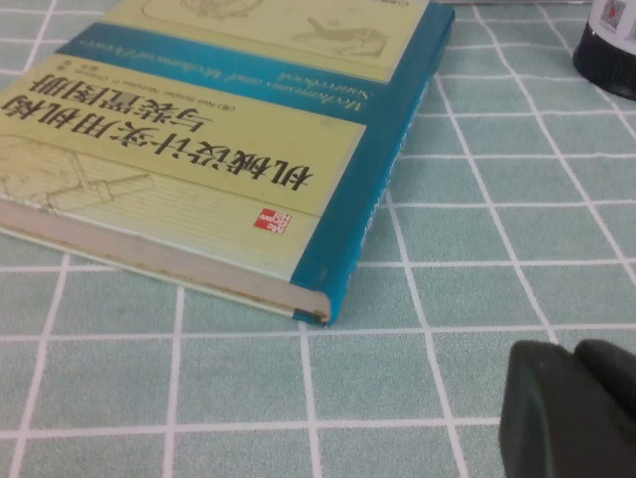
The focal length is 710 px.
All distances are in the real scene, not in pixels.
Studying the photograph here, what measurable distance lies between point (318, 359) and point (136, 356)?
2.79 inches

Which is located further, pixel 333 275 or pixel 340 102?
pixel 340 102

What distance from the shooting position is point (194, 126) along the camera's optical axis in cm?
35.6

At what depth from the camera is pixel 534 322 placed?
1.001 feet

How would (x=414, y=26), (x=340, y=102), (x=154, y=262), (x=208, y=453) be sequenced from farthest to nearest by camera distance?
(x=414, y=26), (x=340, y=102), (x=154, y=262), (x=208, y=453)

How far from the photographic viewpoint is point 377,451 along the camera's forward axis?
25.2cm

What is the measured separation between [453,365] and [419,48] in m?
0.23

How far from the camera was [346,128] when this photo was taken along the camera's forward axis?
365mm

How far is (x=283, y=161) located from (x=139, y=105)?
87 millimetres

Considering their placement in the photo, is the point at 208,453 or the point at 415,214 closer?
the point at 208,453

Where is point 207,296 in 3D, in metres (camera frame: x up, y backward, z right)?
(-0.025, -0.301, -0.047)

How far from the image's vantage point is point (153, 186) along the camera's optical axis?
31.8cm

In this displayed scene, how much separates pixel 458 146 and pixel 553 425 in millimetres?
330

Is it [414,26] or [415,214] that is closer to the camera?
[415,214]

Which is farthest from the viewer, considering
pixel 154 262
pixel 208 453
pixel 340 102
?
pixel 340 102

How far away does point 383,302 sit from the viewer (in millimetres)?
307

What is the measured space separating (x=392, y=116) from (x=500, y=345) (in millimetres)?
141

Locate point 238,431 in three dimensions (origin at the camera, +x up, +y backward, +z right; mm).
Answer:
(-69, -253, -28)

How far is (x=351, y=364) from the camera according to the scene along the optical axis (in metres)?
0.28

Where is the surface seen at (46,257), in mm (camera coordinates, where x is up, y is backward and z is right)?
(-8, -311, -120)

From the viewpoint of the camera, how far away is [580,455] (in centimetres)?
7.7

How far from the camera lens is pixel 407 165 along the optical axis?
0.39m

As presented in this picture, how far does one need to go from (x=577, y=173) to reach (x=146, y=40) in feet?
0.84
